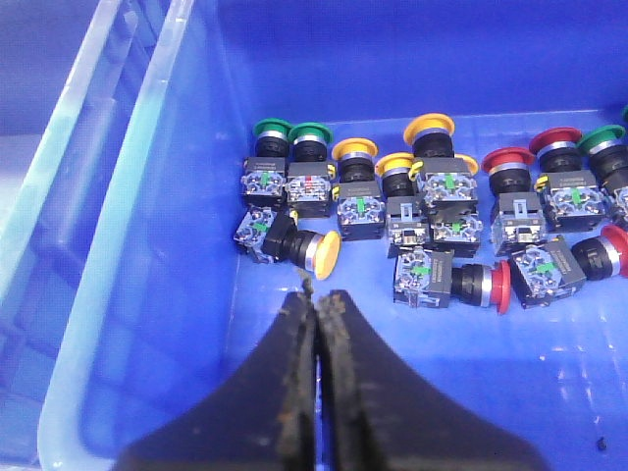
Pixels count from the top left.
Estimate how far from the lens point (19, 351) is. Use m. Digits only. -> 0.227
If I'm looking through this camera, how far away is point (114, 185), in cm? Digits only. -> 23.7
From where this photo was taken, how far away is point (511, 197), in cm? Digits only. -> 35.2
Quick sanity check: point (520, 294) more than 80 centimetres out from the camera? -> No
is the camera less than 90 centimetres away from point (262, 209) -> Yes
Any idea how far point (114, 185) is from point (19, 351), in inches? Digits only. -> 3.5
